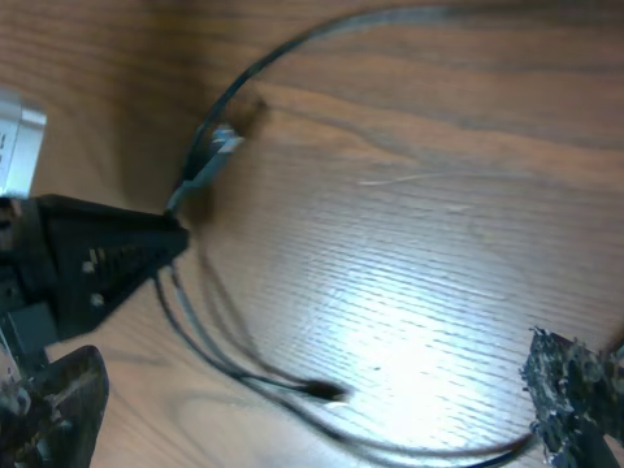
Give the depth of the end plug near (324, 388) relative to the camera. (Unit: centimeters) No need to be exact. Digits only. 27
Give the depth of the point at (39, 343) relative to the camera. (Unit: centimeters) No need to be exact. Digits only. 20
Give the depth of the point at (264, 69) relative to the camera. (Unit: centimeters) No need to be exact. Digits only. 24
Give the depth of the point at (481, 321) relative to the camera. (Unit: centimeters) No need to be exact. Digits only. 21
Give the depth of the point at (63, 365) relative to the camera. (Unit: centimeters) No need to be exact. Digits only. 8
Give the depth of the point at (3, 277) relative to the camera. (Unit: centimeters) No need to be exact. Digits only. 19
